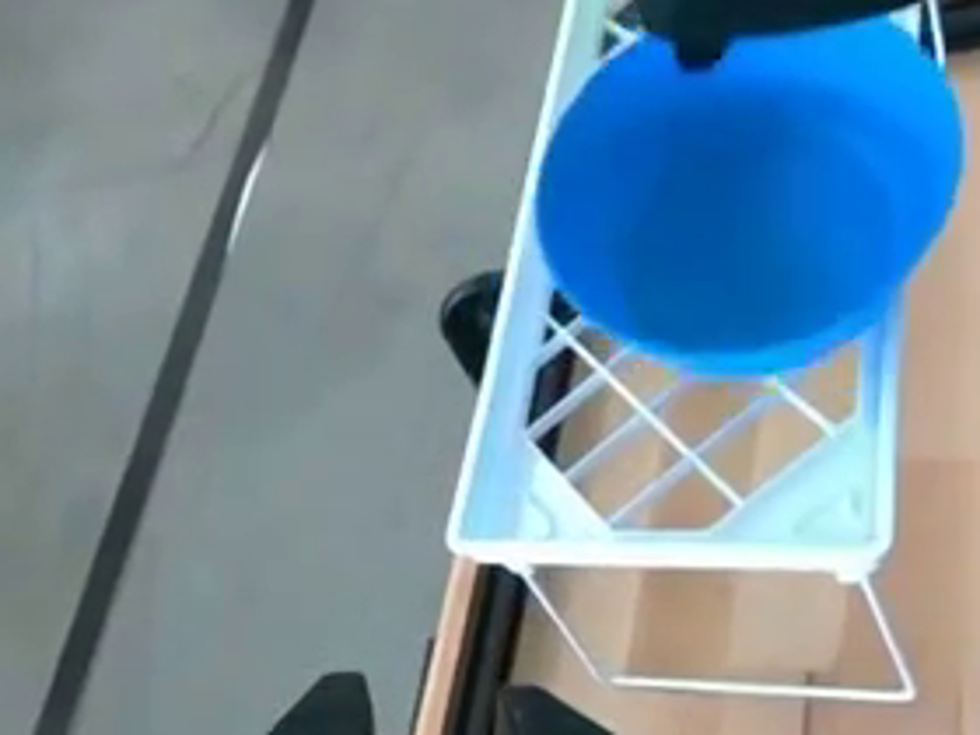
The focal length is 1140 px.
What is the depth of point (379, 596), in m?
1.594
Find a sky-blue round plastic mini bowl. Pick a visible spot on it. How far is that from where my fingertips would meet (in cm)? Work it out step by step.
Where the fingertips would meet: pixel (444, 730), depth: about 11.0 cm
Sky-blue round plastic mini bowl: pixel (743, 176), depth: about 33.5 cm
Forward = object depth - fingertip depth = 33.5 - 11.0 = 22.5 cm
Right of the fingertips: about 11.0 cm
Down from the fingertips: about -12.5 cm
Straight-line distance = sqrt(forward^2 + right^2 + down^2) = sqrt(22.5^2 + 11.0^2 + (-12.5)^2) = 28.0 cm
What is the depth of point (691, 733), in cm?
47.1
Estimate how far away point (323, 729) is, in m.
0.093
